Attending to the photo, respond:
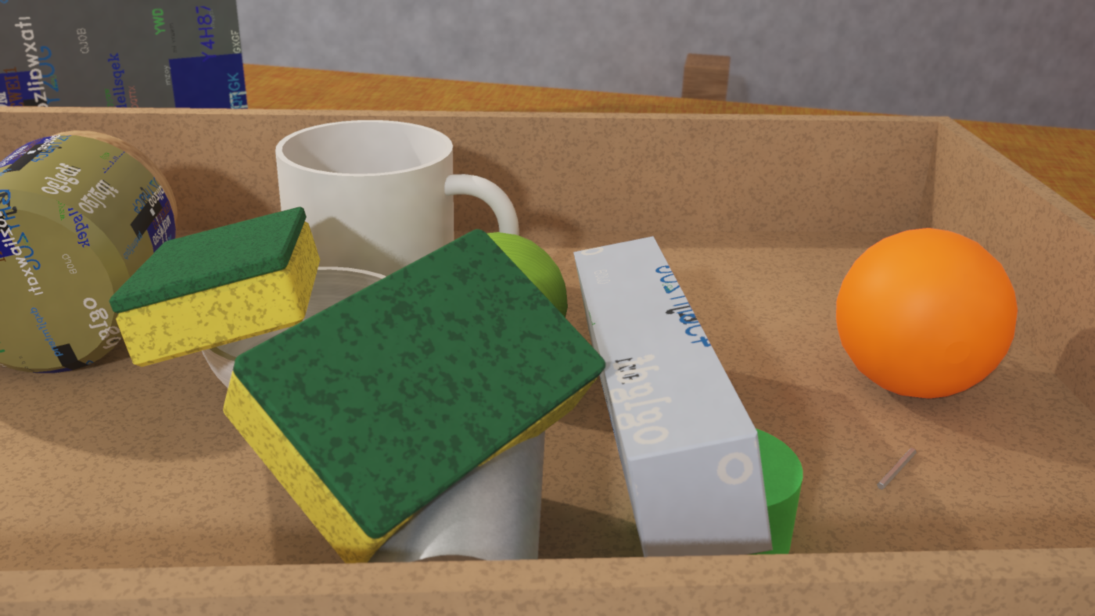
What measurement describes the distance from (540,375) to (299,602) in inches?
4.45

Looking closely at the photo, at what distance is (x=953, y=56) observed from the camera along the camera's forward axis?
3296 millimetres

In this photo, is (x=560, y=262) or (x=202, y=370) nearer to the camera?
(x=202, y=370)

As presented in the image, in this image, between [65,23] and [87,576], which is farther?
[65,23]

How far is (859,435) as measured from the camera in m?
0.436

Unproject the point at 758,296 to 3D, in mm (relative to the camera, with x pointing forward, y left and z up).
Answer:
(553, -115, 6)

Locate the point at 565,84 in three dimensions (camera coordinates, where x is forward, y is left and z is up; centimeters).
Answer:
(292.2, -5.1, 64.5)

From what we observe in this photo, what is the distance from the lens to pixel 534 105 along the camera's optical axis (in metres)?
0.877

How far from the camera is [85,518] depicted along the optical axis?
373mm

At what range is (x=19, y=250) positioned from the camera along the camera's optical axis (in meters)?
0.426

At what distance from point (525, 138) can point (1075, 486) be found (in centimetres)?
34.1

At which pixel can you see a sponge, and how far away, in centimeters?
(218,288), 36.1 centimeters

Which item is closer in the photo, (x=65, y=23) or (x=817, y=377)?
(x=817, y=377)

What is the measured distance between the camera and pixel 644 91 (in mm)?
3010

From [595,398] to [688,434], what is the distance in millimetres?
166

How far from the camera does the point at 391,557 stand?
0.283 m

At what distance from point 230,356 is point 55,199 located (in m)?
0.105

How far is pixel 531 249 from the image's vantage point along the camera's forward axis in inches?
17.79
